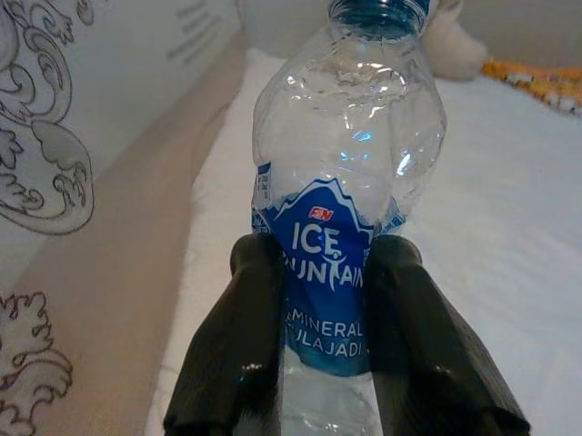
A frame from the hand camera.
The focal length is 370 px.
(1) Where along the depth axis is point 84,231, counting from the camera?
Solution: 24.9 cm
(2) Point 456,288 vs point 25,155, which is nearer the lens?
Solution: point 25,155
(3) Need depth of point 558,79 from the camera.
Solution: 107.7 cm
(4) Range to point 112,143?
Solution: 33.1 cm
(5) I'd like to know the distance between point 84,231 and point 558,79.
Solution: 129.5 cm
